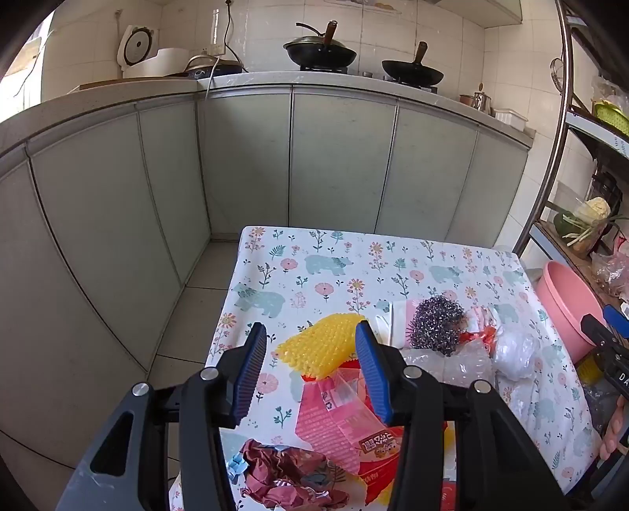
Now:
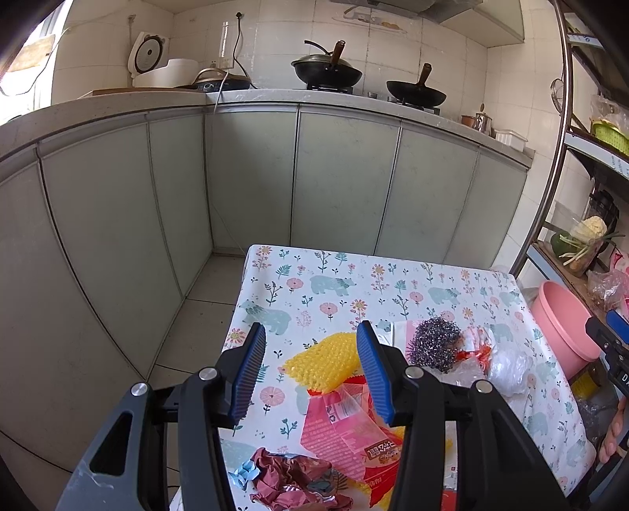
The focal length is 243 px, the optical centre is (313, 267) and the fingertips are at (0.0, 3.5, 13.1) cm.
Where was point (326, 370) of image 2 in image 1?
[320, 355]
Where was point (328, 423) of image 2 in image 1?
[324, 411]
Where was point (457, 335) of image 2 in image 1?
[460, 314]
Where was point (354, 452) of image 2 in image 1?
[350, 442]
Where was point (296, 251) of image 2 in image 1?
[290, 231]
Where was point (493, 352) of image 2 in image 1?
[498, 334]
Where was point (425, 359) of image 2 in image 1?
[426, 341]
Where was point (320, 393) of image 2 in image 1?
[314, 379]
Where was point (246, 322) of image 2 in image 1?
[238, 305]
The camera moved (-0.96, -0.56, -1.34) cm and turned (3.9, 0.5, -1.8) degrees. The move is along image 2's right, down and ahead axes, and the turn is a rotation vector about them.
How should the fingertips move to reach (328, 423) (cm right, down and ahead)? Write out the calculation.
Match in image 1: (324, 411)
Lens distortion: too large to triangulate
Depth by eye ≈ 17.5 cm
Right of the camera ≈ 1.2 cm
Down from the camera ≈ 13.2 cm
From the fingertips = (right, down, depth) - fingertips = (1.2, 13.2, 17.5) - (0.0, 3.5, 13.1) = (1.2, 9.7, 4.4) cm
Between the fingers? no
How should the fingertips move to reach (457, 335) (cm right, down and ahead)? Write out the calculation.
Match in image 1: (460, 314)
Lens distortion: too large to triangulate
Depth by eye ≈ 21.0 cm
Right of the camera ≈ 14.7 cm
Down from the camera ≈ 6.9 cm
From the fingertips = (right, down, depth) - fingertips = (14.7, 6.9, 21.0) - (0.0, 3.5, 13.1) = (14.7, 3.4, 7.9) cm
Between the fingers? no
